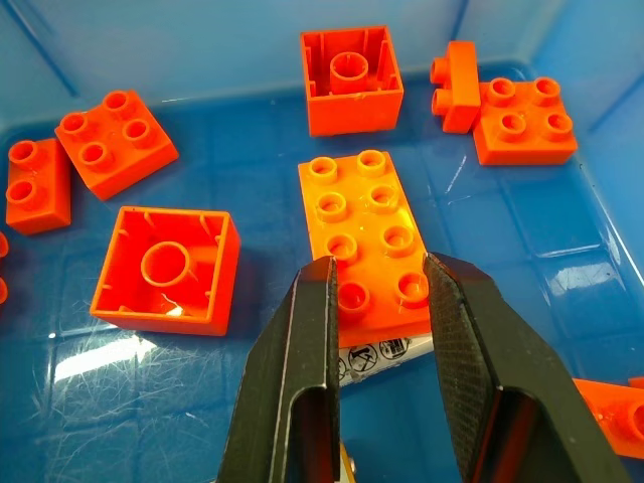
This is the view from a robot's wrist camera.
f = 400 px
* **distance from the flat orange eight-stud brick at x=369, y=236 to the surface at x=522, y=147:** 72 millimetres.
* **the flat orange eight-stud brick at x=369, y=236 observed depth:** 113 millimetres.
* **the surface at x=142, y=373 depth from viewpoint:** 115 millimetres.
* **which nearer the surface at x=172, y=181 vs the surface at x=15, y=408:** The surface at x=15, y=408.
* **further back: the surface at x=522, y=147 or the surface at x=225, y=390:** The surface at x=522, y=147.
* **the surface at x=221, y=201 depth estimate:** 140 millimetres.
